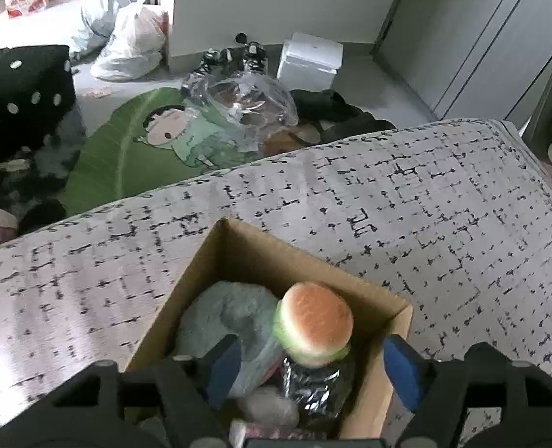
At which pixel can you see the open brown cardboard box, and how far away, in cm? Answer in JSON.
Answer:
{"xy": [245, 253], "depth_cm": 26.1}

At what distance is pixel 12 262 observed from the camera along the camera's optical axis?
11.07 inches

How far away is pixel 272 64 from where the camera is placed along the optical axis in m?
1.189

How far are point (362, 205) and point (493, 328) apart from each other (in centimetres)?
20.1

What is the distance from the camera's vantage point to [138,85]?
1112 millimetres

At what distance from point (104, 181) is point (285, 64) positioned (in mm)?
686

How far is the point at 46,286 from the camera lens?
0.278m

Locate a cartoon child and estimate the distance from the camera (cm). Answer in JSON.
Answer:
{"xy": [167, 127], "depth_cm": 101.7}

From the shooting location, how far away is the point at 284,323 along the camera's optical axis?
8.89 inches

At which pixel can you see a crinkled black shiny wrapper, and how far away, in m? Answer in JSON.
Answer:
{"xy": [318, 383], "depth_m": 0.226}

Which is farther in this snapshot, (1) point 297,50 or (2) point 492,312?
(1) point 297,50

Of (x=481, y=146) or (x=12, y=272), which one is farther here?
(x=481, y=146)

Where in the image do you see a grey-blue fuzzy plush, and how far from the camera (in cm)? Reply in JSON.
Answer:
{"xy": [226, 315], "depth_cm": 23.5}

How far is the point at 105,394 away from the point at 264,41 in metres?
1.384

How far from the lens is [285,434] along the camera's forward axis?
0.213 m

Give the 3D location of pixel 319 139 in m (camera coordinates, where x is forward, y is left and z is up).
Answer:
(1.070, -0.129, 0.258)

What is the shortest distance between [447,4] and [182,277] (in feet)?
4.472

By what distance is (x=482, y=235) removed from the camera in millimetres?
395

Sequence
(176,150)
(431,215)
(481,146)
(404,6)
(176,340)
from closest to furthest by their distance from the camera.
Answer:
(176,340) → (431,215) → (481,146) → (176,150) → (404,6)

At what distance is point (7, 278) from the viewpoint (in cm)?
27.2

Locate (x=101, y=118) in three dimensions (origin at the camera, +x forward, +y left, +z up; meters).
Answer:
(1.017, 0.559, 0.342)
